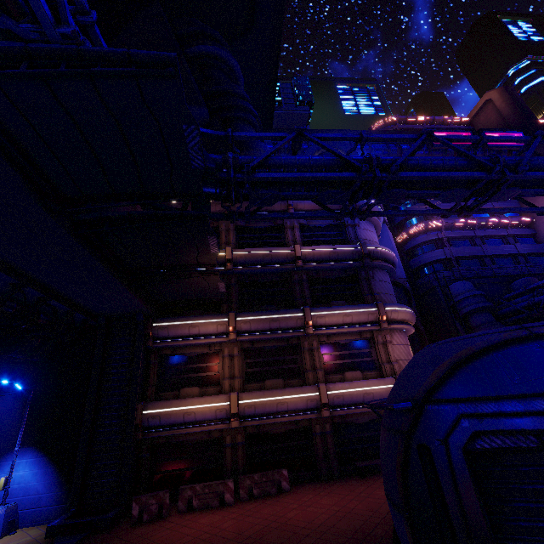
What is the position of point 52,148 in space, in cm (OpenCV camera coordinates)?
(-524, -295, 648)

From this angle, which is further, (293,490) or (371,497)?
(293,490)

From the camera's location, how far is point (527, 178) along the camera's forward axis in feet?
33.6

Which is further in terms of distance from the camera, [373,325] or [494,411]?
[373,325]

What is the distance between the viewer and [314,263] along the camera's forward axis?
1966 centimetres

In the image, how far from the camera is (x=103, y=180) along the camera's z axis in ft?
24.9

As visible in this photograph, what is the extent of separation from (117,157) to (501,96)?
57.3m

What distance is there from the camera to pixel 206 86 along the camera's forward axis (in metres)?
21.8

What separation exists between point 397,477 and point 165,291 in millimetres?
13004

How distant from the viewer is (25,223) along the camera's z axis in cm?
788

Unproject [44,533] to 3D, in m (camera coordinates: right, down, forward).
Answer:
(-9.52, 10.94, 11.38)

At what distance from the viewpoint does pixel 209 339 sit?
16594 mm

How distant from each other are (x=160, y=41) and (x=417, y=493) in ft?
105

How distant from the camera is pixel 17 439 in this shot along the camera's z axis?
13531 millimetres

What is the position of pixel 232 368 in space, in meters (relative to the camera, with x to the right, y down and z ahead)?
(-2.41, 5.89, 16.59)

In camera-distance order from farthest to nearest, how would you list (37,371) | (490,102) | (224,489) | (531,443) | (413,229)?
(490,102) → (413,229) → (37,371) → (224,489) → (531,443)

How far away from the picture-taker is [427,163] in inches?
389

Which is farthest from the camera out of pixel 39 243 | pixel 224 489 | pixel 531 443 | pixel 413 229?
pixel 413 229

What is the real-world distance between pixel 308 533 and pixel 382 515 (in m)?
2.82

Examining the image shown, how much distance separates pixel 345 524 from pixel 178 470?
920 cm

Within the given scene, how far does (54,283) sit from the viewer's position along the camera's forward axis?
11438 millimetres

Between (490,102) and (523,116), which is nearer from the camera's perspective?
(523,116)

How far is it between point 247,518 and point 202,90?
2693 centimetres
